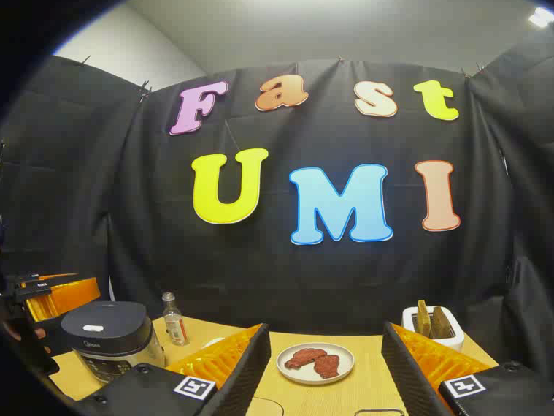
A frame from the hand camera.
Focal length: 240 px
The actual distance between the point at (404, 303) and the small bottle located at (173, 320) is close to 78.5 cm.
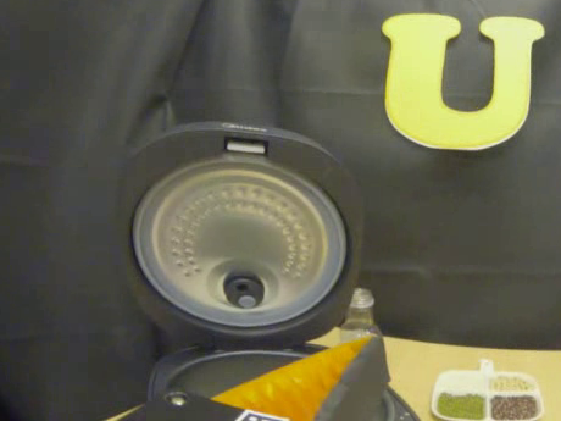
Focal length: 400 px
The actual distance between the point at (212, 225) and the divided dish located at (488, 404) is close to 47.9 cm.
